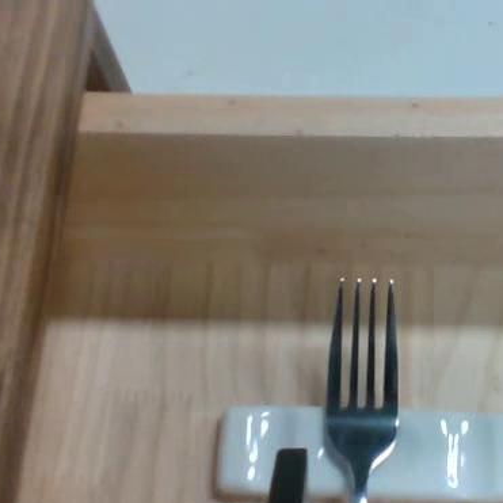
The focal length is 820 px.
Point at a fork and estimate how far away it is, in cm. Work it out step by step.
Position in the image: (361, 433)
Edge pixels: (326, 417), (396, 417)
Span in pixels = 396 - 326 = 70 px
True span ~ 2.6 cm
Depth = focal length * true span / span in pixels = 820 * 2.6 / 70 = 30.5 cm
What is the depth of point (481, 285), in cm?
33.9
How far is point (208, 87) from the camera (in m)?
0.394
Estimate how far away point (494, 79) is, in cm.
39.1
